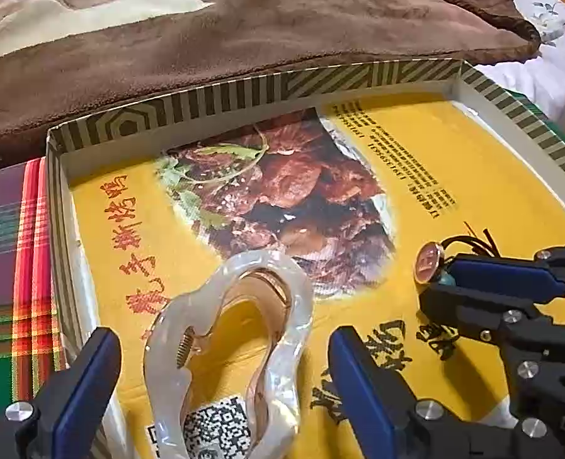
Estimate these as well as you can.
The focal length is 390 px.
distance from the surface at x=188, y=456 to the surface at x=547, y=340 is roughly 11.7 centimeters
The z-distance from the camera to the surface at x=503, y=78 is 51.3 centimeters.
The distance from the camera to the surface at x=125, y=29 is 44.7 centimeters.
The vector from the surface at x=503, y=78 to the surface at x=361, y=359 has a length of 59.9 centimeters.
In the real scene, the surface at x=487, y=192 and the surface at x=125, y=29 are separated by 47.8 centimeters, point to point.
